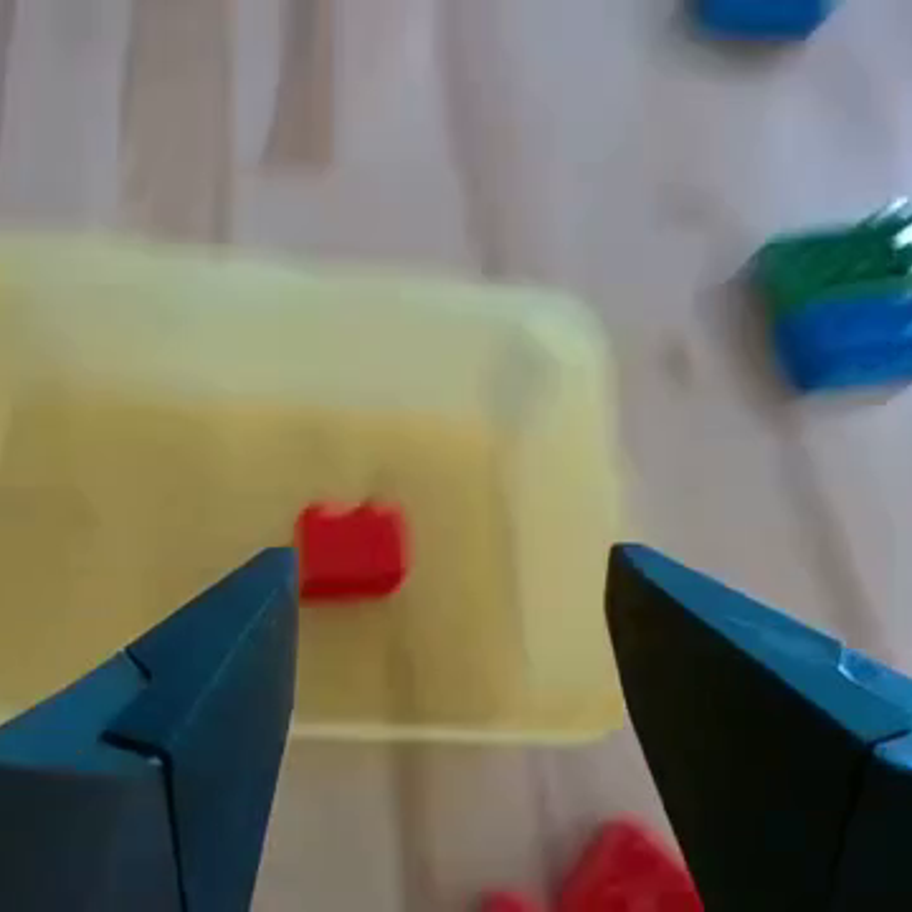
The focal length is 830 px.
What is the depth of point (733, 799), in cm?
8.0
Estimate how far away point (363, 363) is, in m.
0.270
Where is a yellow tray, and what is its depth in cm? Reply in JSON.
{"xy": [150, 393], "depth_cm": 27.8}
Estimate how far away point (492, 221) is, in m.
0.342
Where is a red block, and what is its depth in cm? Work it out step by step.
Position in the image: (353, 540)
Edges: (350, 511), (354, 599)
Size in pixels = √((354 − 350)² + (599 − 511)²) = 88 px
True size ≈ 2.7 cm
Depth = focal length × true size / size in pixels = 830 × 2.7 / 88 = 25.5 cm
